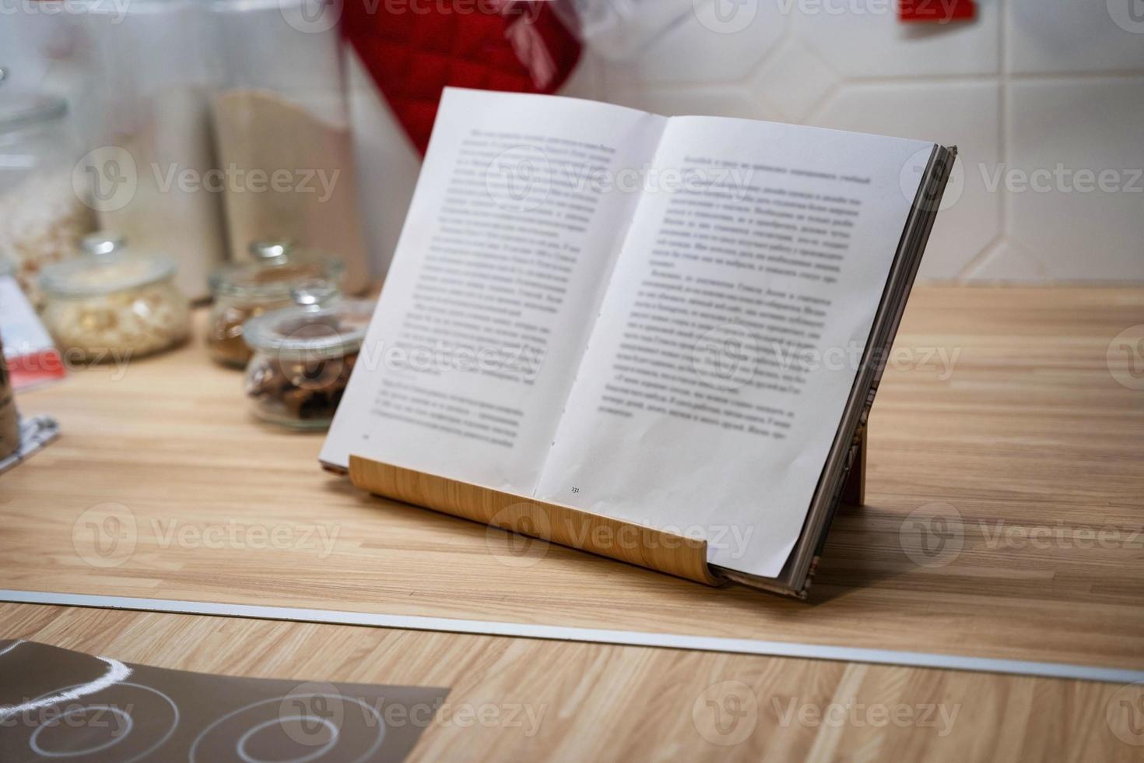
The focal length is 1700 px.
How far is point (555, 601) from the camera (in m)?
0.759
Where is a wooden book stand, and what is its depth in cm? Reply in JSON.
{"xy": [564, 519], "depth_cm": 78.5}
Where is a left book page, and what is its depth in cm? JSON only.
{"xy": [492, 287], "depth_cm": 84.3}
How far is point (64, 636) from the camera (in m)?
0.756
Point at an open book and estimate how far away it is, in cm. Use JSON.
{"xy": [642, 317], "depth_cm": 78.8}
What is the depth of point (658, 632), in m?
0.730
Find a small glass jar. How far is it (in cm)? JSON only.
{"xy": [114, 302], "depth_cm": 112.0}
